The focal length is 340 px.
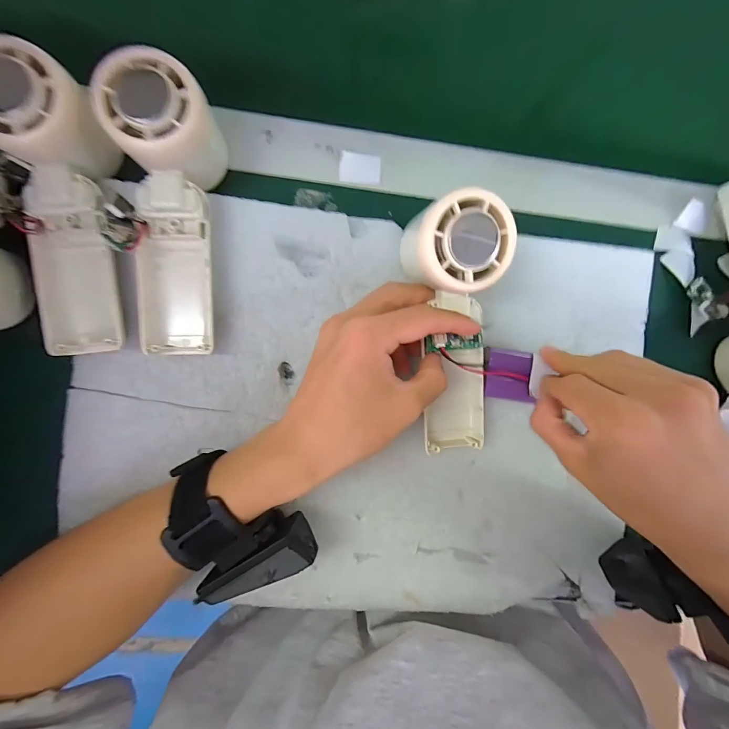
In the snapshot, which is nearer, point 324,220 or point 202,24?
point 324,220

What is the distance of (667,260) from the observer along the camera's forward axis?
0.887 feet

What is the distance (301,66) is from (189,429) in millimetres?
550

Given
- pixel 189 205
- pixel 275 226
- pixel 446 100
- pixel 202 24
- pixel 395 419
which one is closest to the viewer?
pixel 395 419

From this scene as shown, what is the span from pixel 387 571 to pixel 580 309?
0.793 feet

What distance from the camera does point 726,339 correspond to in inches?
10.71

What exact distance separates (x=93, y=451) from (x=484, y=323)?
28.3 cm

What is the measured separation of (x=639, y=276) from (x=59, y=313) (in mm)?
406

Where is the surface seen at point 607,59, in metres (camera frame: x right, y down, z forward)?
(0.341, -0.429, 0.478)

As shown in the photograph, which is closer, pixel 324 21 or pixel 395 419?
pixel 395 419

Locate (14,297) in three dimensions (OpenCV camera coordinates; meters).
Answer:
(-0.227, -0.043, 0.220)

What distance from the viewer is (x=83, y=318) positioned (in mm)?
212

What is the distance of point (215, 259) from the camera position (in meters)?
0.223

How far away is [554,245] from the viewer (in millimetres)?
255

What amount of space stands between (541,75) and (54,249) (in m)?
0.675

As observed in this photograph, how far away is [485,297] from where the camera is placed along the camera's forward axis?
24.8cm

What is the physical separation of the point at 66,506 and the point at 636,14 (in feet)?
2.637

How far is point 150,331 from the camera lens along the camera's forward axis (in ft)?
0.711

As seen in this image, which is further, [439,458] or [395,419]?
[439,458]

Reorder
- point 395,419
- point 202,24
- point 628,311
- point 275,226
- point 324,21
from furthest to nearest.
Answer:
point 324,21 → point 202,24 → point 628,311 → point 275,226 → point 395,419

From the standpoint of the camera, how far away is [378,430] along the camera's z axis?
7.13 inches

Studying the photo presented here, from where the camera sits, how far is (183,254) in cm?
22.1

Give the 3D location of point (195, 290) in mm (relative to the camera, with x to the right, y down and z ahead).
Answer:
(-110, -49, 222)
